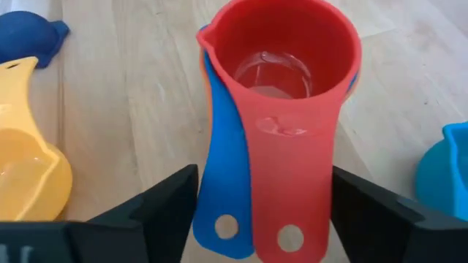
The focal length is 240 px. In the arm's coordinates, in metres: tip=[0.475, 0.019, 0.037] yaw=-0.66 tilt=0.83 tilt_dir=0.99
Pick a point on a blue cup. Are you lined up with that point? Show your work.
Blue cup: at (222, 182)
Spot straight below the gripper: (257, 173)
Error right in the image ≈ -0.015 m
Error up in the image ≈ -0.007 m
Image right, in the arm's axes = (cos(yaw), sin(yaw)) = (cos(-0.66), sin(-0.66)) = (0.790, -0.613)
Image up, in the arm's axes = (-sin(yaw), cos(yaw)) = (0.613, 0.790)
Move = error right * image right + error up * image up = -0.015 * (0.790, -0.613) + (-0.007) * (0.613, 0.790) = (-0.016, 0.004) m
Goal = tip + move = (0.475, 0.019) + (-0.016, 0.004) = (0.459, 0.023) m
Distance to move = sqrt((-0.016)^2 + 0.004^2) = 0.016 m
Lined up (within 0.02 m)? 0.016 < 0.02, so yes
